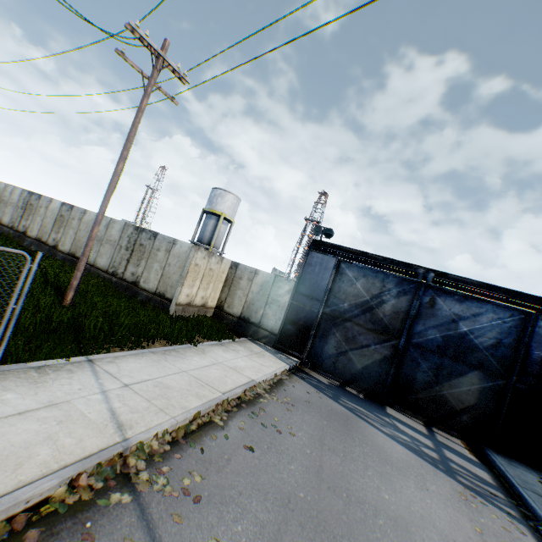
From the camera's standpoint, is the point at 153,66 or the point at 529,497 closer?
the point at 529,497

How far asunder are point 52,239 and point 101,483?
59.7ft

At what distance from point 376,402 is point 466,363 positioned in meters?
3.96

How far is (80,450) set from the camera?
378 centimetres

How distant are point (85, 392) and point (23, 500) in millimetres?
2274

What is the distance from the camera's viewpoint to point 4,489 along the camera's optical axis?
295 cm

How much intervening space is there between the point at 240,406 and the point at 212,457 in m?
2.27

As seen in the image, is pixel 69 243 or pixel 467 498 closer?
pixel 467 498

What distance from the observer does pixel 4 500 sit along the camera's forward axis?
2848 millimetres

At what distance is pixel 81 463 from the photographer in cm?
359

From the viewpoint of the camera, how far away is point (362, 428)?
8.48 meters

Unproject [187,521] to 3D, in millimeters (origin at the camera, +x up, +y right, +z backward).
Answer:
(-3263, -1088, -3533)

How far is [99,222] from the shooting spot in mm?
9062

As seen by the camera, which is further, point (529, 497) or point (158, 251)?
point (158, 251)

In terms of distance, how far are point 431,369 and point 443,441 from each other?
264cm

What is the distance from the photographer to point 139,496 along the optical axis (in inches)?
143

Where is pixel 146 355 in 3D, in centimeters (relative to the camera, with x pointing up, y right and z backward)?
(-239, -352, -769)

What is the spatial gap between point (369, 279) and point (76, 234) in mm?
16872

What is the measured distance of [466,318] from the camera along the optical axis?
11273 millimetres

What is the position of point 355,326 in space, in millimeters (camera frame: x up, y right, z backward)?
(-2631, 3996, -12852)

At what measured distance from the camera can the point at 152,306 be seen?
516 inches

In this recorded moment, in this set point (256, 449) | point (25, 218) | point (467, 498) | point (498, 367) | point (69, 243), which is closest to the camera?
point (256, 449)

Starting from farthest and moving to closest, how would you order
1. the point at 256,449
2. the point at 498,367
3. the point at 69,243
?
the point at 69,243, the point at 498,367, the point at 256,449
